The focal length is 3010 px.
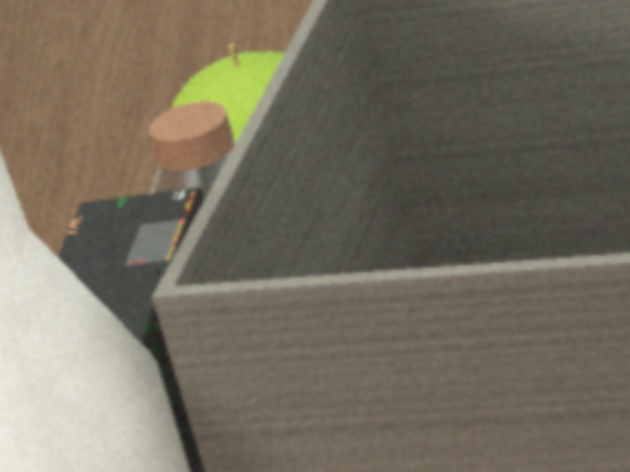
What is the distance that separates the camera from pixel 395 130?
977mm

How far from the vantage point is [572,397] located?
77.4 centimetres

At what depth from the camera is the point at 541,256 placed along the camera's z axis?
989 mm

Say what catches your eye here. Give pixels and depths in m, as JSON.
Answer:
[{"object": "bottle", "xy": [30, 417], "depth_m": 0.790}]

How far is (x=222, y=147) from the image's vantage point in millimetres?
1129

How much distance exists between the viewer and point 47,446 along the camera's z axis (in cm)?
79.2

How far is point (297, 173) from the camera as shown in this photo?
891 millimetres
